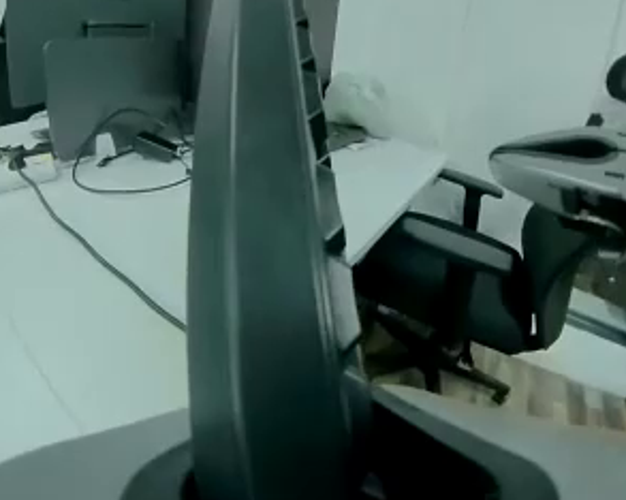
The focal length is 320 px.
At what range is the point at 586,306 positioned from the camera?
5.000 feet

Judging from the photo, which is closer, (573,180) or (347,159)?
(573,180)

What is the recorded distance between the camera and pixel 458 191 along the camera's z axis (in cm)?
114.0

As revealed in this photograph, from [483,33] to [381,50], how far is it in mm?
390

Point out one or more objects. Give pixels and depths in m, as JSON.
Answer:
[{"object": "keyboard", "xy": [259, 227], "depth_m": 0.082}]

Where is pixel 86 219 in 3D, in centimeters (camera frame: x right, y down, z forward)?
(-33.9, -4.3, 43.1)

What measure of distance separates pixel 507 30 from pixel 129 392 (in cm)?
133.9

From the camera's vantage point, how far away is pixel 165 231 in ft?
1.416

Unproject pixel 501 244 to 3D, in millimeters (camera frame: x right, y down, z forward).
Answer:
(659, -14, 1028)

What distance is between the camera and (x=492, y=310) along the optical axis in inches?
27.88

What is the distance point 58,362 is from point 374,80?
3.961 ft

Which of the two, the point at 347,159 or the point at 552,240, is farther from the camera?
the point at 347,159

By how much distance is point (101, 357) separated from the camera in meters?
0.253

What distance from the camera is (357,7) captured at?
107.5 cm

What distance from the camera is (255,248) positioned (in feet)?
0.262

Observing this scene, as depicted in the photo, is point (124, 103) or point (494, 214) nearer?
point (124, 103)

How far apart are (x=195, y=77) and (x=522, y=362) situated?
1.613 meters

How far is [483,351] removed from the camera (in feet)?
4.270
